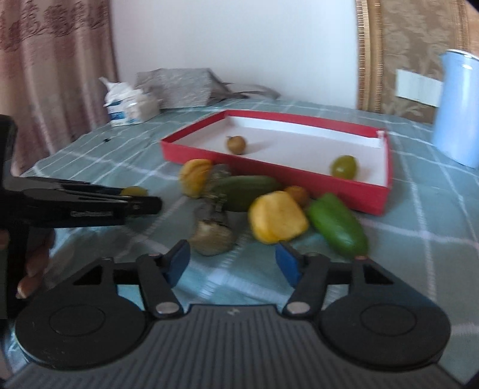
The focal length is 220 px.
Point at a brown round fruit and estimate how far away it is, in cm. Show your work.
Position in the image: (235, 143)
Edge pixels: (226, 145), (246, 145)
Apparent size = 246 - 226 = 20 px
Actual size ~ 2.8 cm
Distance = focal length * actual size / apparent size = 220 * 2.8 / 20 = 30.8 cm
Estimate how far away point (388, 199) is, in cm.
21.7
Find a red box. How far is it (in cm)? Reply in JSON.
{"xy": [293, 149], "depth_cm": 33.3}
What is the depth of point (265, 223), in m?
0.176
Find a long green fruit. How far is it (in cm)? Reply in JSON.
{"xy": [328, 214], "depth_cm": 17.3}
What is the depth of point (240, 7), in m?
0.646
